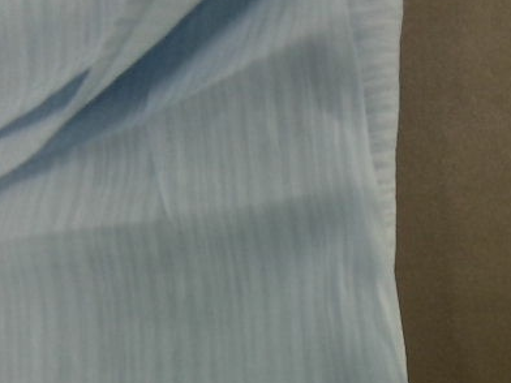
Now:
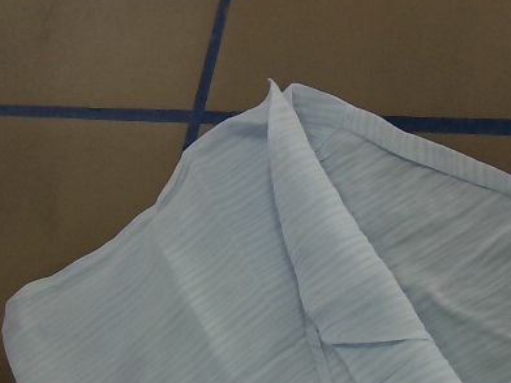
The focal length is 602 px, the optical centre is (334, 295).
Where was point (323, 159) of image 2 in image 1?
out of view
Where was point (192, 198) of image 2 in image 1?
out of view
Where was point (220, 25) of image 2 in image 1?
out of view
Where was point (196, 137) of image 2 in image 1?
out of view
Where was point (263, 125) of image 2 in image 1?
out of view
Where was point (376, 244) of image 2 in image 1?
out of view
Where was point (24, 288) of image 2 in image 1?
out of view
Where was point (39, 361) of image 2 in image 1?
out of view
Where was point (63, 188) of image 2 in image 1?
out of view
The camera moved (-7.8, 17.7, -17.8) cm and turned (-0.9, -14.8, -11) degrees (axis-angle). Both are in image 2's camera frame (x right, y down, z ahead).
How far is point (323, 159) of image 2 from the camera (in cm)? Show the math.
Match in image 1: out of view, so can't triangulate
Depth ≈ 38.2 cm
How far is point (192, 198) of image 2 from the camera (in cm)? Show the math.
Match in image 1: out of view, so can't triangulate
Depth ≈ 40.9 cm
